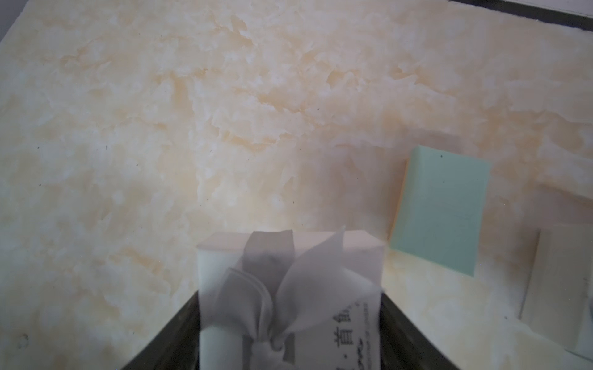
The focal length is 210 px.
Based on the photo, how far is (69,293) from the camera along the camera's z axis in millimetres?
211

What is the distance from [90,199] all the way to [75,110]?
115 millimetres

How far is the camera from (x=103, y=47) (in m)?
0.275

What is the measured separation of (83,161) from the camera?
0.791 ft

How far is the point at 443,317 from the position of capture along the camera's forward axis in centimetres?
16.5

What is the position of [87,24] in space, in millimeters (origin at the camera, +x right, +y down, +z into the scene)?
(-281, -200, 288)

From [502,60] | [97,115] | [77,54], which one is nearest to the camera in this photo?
[502,60]

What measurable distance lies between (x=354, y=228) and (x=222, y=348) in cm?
14.4

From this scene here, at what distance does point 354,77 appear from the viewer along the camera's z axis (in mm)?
218

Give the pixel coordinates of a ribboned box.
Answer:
[289, 298]

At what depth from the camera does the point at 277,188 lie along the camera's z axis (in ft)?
0.671

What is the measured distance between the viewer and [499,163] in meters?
0.183

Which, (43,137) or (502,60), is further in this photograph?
(43,137)

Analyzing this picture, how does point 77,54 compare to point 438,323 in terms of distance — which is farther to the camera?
point 77,54

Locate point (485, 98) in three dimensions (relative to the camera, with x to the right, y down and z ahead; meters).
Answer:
(0.187, -0.070, 0.196)

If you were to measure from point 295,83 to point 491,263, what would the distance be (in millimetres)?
233

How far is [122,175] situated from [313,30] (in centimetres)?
26.3

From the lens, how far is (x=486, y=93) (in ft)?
0.646
